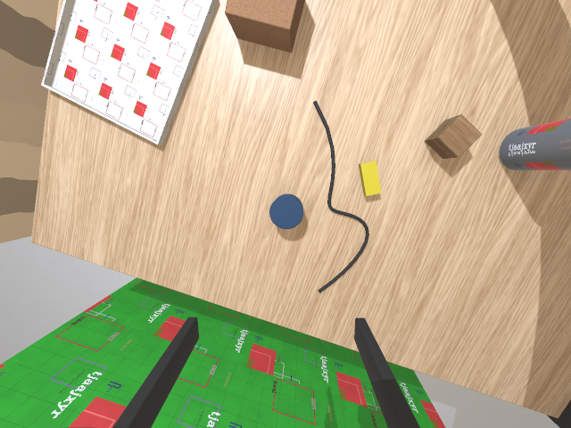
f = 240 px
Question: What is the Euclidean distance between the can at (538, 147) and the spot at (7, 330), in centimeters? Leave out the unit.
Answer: 273.1

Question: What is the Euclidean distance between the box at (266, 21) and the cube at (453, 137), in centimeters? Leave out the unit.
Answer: 31.1

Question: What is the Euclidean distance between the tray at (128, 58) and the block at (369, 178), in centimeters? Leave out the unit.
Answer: 45.2

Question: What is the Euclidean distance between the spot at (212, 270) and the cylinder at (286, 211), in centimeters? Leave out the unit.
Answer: 19.5

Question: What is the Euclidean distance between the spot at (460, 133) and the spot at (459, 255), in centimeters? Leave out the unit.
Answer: 21.2

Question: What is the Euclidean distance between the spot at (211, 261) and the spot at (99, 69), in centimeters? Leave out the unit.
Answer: 38.5

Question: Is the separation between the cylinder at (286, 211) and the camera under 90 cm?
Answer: yes

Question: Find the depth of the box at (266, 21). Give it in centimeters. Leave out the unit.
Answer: 31.9

